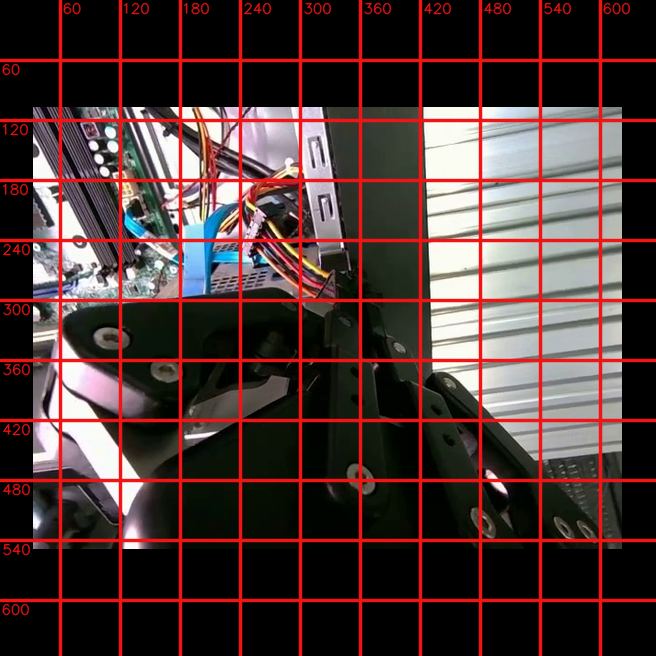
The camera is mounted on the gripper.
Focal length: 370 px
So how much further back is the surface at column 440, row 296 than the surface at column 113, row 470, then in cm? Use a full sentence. The distance from the camera to the surface at column 440, row 296 exceeds that to the surface at column 113, row 470 by 31.0cm.
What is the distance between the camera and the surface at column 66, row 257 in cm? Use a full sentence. The distance between the lens and the surface at column 66, row 257 is 33.4cm.
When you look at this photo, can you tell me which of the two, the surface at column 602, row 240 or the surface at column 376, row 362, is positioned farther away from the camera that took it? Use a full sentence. Of the surface at column 602, row 240 and the surface at column 376, row 362, the more distant from the viewpoint is the surface at column 602, row 240.
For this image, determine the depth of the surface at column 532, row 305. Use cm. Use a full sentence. From the viewpoint of this photo, the surface at column 532, row 305 is 37.9cm away.
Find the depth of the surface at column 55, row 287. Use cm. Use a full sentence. The surface at column 55, row 287 has a depth from the camera of 34.6cm.
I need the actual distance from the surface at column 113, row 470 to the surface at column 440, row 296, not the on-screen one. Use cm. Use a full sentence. The surface at column 113, row 470 and the surface at column 440, row 296 sit about 35.2cm from each other.
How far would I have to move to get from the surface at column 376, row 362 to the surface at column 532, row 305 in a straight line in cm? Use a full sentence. Between the surface at column 376, row 362 and the surface at column 532, row 305, the distance is 32.5cm.
